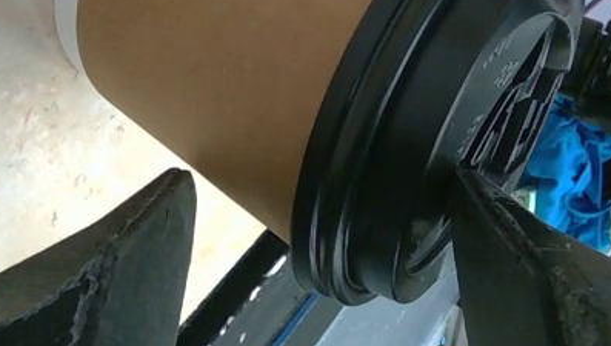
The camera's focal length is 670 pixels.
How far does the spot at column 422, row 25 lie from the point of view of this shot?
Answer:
Approx. 10.9 cm.
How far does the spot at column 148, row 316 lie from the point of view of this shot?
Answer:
Approx. 11.1 cm.
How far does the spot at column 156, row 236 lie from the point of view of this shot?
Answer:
Approx. 11.6 cm.
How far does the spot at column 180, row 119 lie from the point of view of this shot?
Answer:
Approx. 13.7 cm.
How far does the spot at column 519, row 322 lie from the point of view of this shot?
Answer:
Approx. 9.8 cm.
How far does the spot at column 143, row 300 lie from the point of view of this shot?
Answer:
Approx. 10.9 cm.
